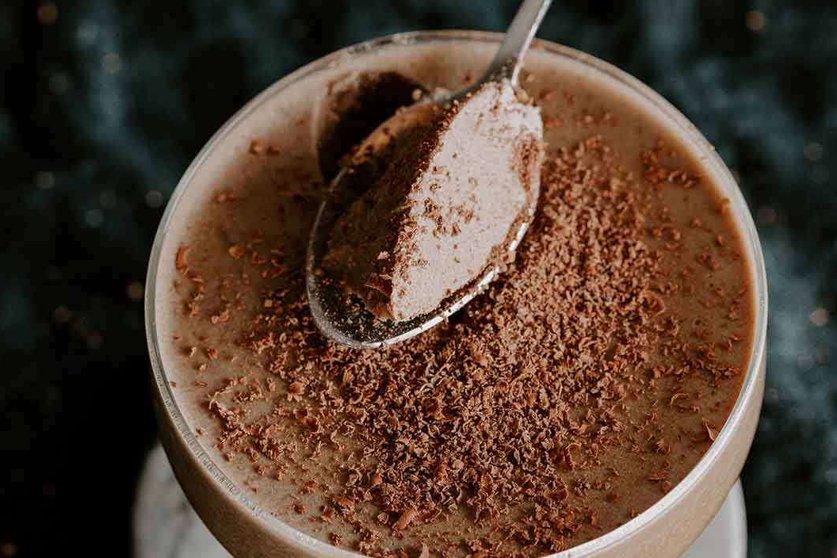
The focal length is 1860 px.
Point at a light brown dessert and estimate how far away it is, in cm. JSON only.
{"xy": [435, 199], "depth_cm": 27.8}
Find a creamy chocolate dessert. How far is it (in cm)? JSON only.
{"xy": [497, 367], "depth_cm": 27.5}
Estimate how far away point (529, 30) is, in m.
0.30
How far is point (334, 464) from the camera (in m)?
0.27
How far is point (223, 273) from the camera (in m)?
0.29
